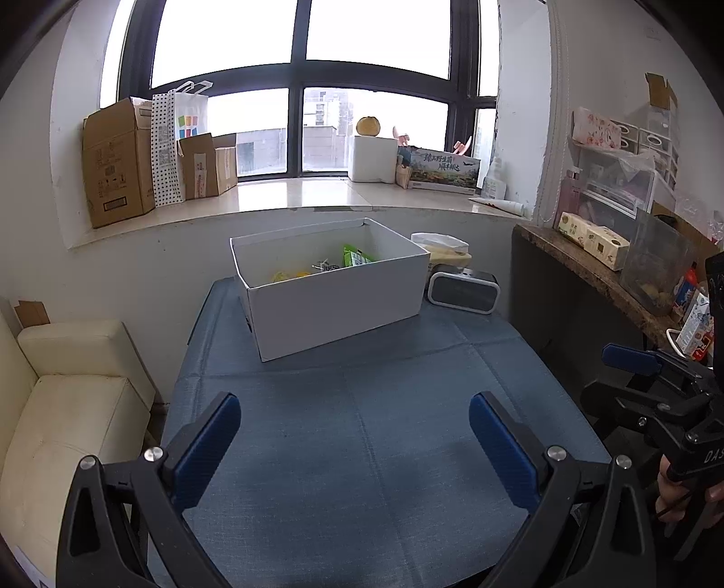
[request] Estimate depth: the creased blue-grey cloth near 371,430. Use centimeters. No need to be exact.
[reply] approximately 30 cm
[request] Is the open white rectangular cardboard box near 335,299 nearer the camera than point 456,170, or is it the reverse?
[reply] the open white rectangular cardboard box near 335,299
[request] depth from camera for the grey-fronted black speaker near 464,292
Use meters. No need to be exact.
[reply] approximately 0.50 m
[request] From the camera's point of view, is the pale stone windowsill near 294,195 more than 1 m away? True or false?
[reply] false
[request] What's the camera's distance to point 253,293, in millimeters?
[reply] approximately 315 mm
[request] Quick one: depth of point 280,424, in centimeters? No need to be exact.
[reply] approximately 30 cm
